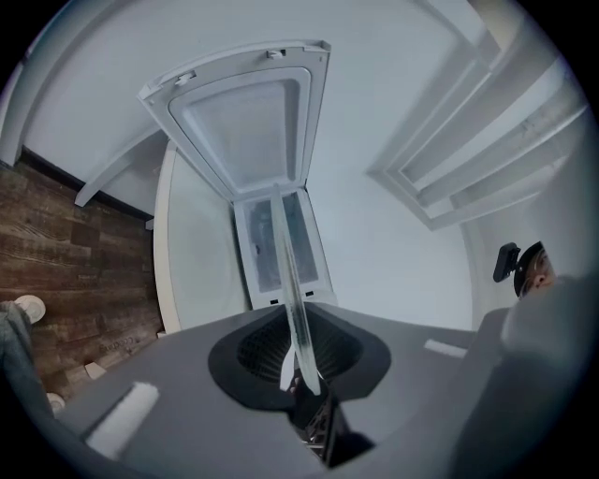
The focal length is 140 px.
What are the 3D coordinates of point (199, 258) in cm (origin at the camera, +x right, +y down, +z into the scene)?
(-17.6, 3.9, 22.4)

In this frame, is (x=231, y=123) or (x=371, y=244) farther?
(x=371, y=244)

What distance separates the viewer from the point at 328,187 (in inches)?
33.48

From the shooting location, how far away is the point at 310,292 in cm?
38.2

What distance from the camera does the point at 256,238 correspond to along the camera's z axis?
1.342 feet

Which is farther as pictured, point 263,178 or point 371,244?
point 371,244

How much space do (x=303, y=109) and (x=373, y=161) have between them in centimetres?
81.9

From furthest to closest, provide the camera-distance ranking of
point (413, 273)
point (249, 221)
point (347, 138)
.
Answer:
point (413, 273), point (347, 138), point (249, 221)

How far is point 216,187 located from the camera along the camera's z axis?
31.5 centimetres

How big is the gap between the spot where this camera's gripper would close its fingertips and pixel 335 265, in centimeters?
69.3

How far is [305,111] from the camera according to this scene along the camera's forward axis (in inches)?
7.08

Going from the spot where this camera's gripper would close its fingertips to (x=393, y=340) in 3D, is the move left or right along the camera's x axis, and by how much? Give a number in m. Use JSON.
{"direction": "right", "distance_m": 0.034}

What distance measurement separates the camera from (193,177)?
9.26 inches

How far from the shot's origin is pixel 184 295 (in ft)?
0.54

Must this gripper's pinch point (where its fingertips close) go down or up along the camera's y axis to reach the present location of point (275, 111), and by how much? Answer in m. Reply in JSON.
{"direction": "up", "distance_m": 0.249}

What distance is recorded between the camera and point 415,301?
74.1 centimetres

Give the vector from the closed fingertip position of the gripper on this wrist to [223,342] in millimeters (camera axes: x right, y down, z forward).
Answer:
(-41, -6, -60)

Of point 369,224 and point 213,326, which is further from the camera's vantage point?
point 369,224

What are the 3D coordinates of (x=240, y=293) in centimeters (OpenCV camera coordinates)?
(-15.8, 15.5, 35.8)

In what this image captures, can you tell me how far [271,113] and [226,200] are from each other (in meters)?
0.29

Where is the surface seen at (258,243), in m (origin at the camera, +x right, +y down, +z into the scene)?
(-0.113, 0.020, 0.406)

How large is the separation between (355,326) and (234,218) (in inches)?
17.90

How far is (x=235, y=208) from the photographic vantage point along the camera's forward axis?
0.41 m

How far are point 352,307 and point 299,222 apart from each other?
617 millimetres

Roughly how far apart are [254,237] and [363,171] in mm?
884

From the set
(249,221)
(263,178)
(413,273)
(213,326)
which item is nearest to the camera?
(213,326)

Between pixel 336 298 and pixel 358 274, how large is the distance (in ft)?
1.58
